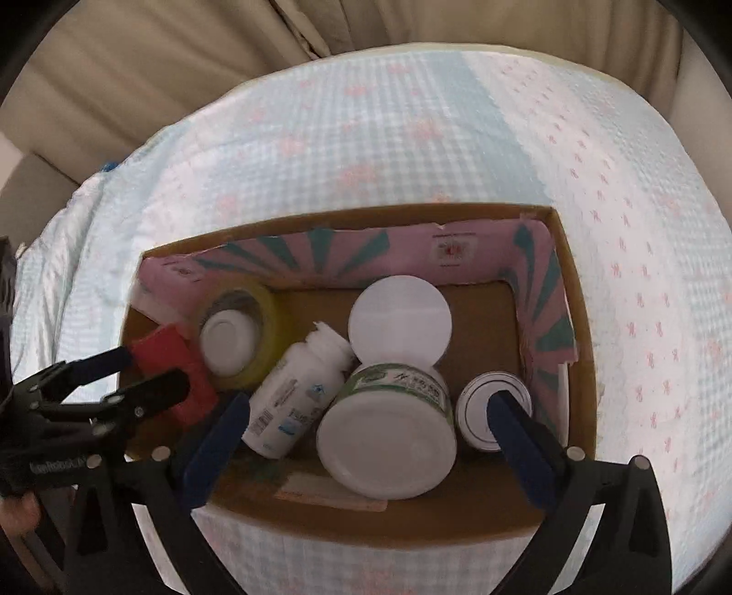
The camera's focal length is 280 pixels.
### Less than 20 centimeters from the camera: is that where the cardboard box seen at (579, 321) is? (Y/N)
Y

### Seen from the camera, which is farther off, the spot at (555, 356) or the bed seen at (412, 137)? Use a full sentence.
Seen from the camera, of the spot at (555, 356) and the bed seen at (412, 137) the further one is the bed seen at (412, 137).

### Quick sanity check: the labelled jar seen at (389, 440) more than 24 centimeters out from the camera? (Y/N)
N

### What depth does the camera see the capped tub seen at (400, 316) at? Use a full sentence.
The z-distance from the camera to the capped tub seen at (400, 316) is 16.7 centimeters.

